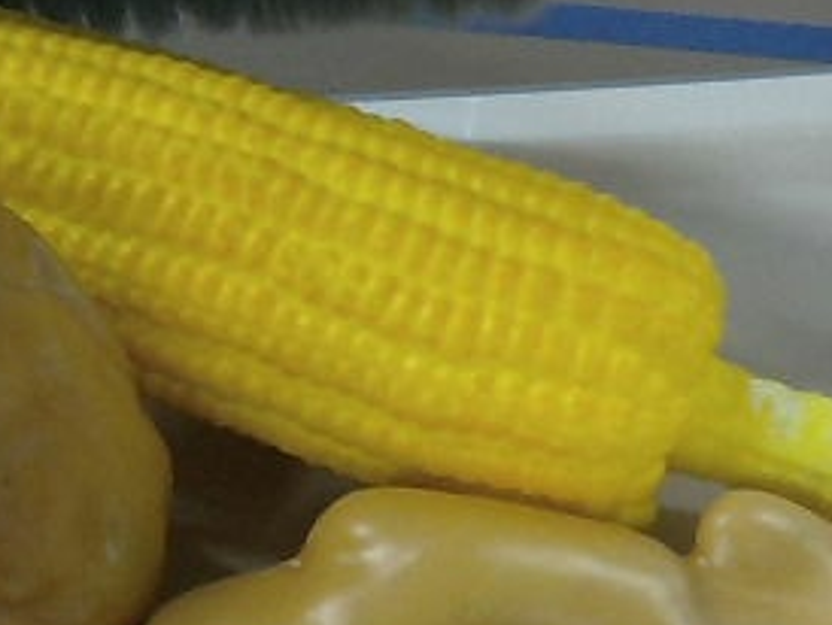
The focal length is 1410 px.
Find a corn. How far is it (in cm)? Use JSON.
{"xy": [381, 298], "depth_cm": 18.3}
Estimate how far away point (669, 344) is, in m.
0.183
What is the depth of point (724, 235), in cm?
24.9
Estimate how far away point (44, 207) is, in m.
0.189
